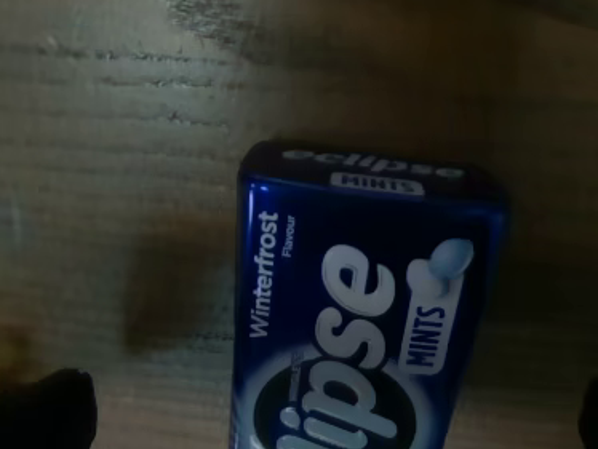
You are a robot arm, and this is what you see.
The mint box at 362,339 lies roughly 2.3 cm from the fingertips.
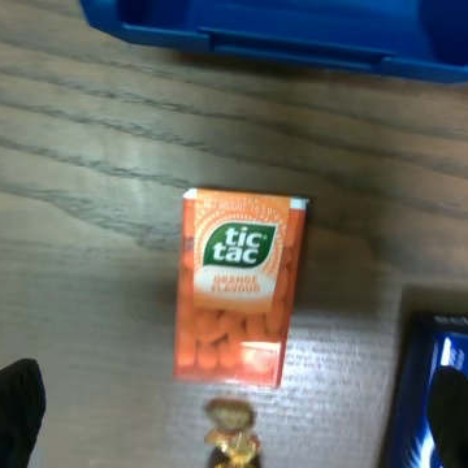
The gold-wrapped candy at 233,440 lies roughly 6.6 cm from the fingertips.
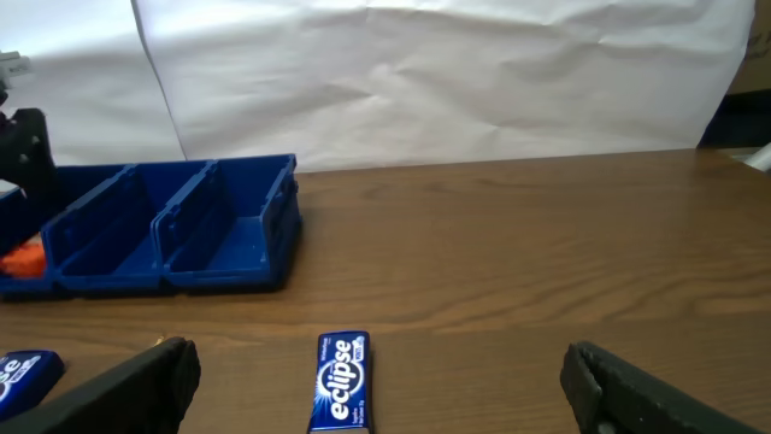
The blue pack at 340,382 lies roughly 17.7 cm from the fingertips.
